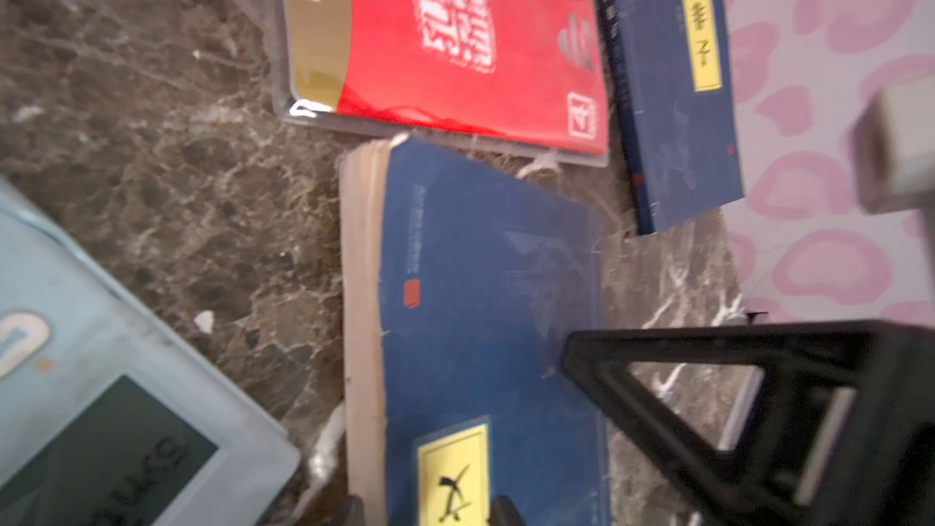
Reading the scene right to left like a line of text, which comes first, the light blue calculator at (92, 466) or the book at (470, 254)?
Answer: the book
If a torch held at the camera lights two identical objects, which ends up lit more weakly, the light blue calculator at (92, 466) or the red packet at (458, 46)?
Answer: the red packet
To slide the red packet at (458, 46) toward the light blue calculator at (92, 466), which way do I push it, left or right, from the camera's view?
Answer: left
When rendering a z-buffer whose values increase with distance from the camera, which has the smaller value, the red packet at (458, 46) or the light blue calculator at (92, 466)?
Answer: the light blue calculator
